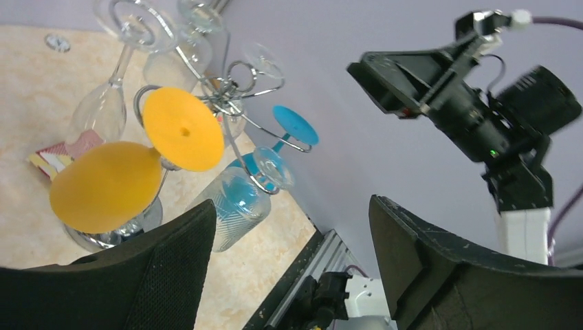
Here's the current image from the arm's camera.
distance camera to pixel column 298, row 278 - 722 mm
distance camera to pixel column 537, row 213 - 366 mm
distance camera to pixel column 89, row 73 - 601 mm
